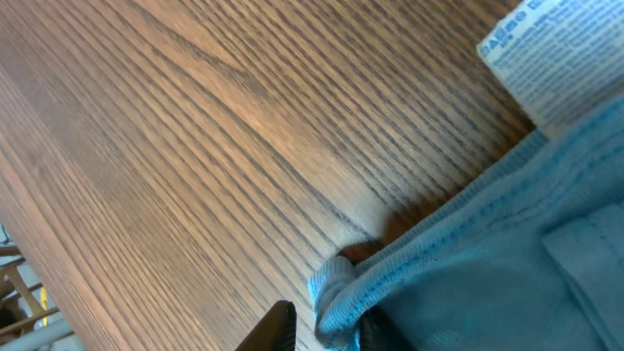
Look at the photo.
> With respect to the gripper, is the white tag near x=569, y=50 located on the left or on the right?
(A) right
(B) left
A
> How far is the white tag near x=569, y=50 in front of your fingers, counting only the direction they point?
0.9 cm
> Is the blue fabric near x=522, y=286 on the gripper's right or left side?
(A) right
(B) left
A
